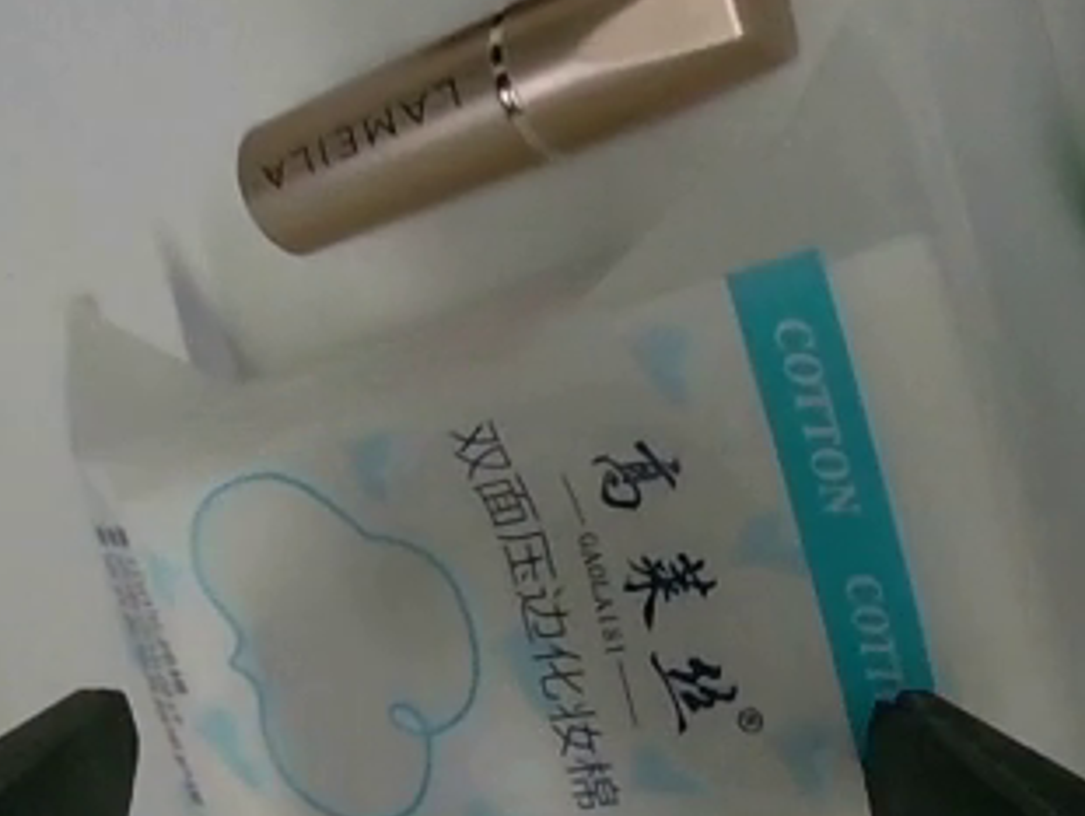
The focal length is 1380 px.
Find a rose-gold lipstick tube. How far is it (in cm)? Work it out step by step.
Position in the image: (579, 64)
Edge pixels: (488, 21), (546, 160)
Apparent span = sqrt((546 - 488)^2 + (160 - 21)^2) = 151 px
True span ≈ 1.9 cm
Distance = focal length * true span / apparent span = 1380 * 1.9 / 151 = 17.4 cm
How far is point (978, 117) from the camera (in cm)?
16.1
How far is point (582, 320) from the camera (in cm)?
14.5
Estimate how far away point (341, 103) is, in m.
0.190
